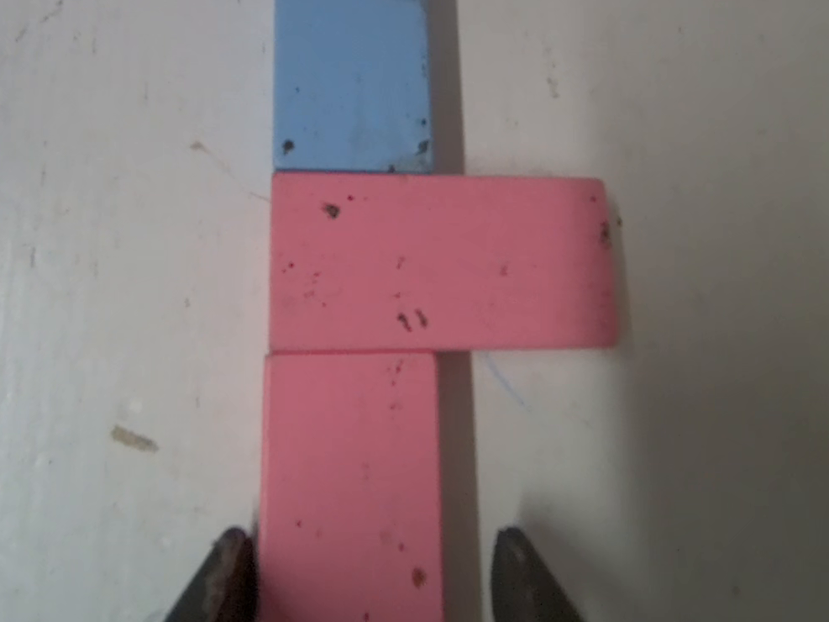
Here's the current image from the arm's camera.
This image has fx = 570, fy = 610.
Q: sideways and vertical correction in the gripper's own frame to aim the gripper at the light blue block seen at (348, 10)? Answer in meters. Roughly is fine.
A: left 0.01 m, up 0.08 m
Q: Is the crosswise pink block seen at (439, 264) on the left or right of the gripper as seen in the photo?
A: right
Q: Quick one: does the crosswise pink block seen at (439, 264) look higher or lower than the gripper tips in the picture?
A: higher
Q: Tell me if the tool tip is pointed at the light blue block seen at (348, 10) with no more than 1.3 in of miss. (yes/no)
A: no
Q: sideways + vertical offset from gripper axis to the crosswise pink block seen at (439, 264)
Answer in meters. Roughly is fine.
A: right 0.01 m, up 0.04 m
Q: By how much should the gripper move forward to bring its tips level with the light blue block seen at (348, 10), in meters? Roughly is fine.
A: 0.04 m
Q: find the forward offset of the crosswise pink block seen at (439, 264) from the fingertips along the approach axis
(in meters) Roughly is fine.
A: 0.02 m
